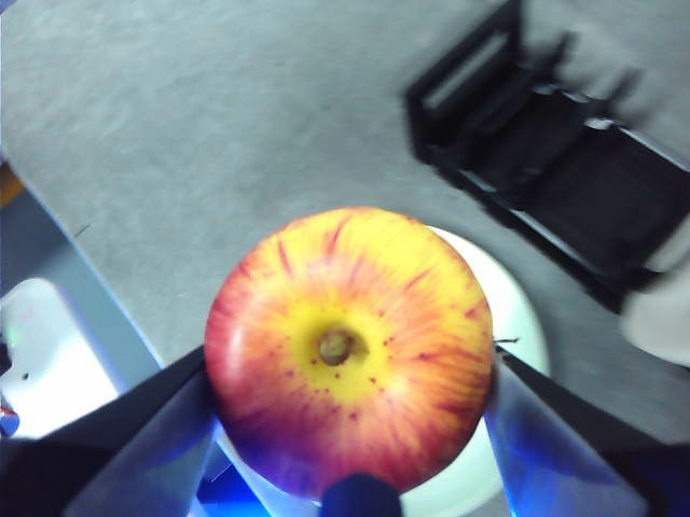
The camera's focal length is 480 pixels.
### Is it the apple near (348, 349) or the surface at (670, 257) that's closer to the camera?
apple near (348, 349)

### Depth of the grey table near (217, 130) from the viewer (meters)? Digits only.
0.45

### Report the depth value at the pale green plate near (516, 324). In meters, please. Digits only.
0.33

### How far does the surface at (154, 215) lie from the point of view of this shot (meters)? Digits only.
0.43

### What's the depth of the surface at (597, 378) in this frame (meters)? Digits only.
0.32

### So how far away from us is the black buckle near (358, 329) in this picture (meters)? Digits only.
not in this picture

